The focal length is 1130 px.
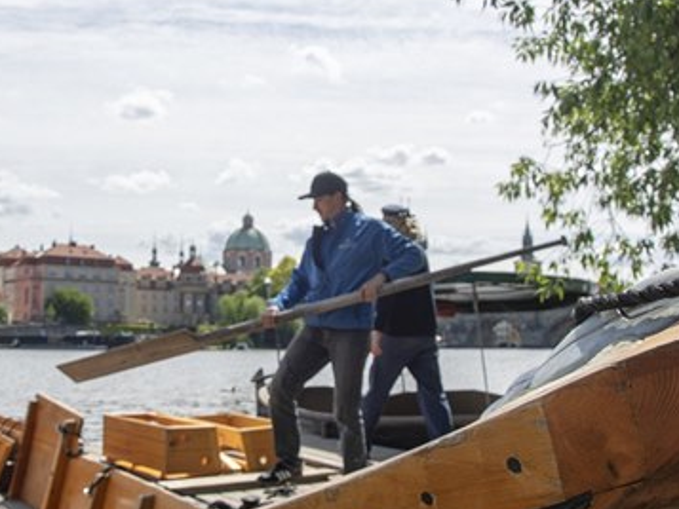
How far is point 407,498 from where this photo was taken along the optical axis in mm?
3212

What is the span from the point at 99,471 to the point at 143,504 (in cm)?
82

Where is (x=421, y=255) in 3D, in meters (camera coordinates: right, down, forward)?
(0.46, 0.01, 6.36)

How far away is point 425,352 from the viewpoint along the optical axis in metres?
8.00

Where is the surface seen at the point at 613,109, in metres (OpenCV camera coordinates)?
(2.41, -1.28, 10.05)

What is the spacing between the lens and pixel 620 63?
32.5 feet

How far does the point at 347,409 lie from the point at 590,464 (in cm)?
404

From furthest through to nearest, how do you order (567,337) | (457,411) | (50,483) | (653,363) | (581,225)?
(457,411) > (581,225) > (50,483) > (567,337) > (653,363)

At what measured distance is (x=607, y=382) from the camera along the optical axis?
2.69 m

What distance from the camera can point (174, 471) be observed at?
22.1ft

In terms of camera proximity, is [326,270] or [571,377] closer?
[571,377]

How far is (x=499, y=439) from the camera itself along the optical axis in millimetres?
2906

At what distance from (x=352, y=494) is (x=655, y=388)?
3.43ft

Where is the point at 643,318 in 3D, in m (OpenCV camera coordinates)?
(0.81, 0.17, 3.02)

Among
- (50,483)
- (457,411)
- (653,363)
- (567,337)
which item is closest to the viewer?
(653,363)

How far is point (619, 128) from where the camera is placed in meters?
10.5

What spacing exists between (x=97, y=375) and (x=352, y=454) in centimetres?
173

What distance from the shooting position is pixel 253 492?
257 inches

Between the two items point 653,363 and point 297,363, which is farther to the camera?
point 297,363

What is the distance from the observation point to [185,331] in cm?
614

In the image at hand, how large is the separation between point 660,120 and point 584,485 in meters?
7.24

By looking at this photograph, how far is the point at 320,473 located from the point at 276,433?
0.41 metres
